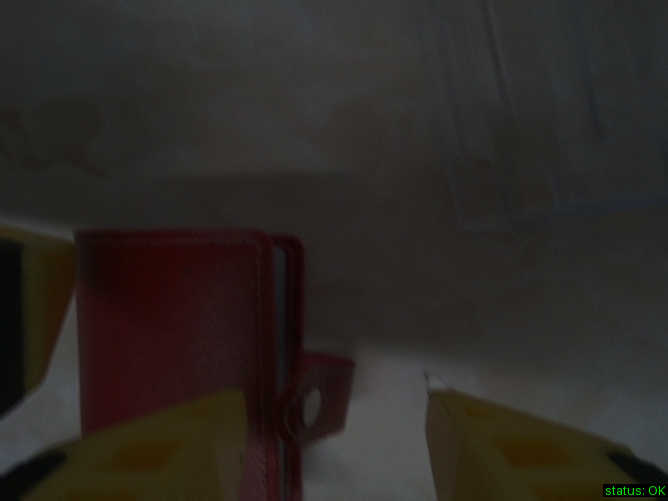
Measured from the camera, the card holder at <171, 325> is 11 cm away.
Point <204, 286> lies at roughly 11 cm from the camera.
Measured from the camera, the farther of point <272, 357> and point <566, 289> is point <566, 289>.
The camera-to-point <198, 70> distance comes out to 14 cm.
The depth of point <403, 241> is 14 cm.
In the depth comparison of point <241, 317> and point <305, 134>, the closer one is point <241, 317>.
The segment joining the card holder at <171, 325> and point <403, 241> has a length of 8 cm.
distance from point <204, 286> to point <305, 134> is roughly 6 cm
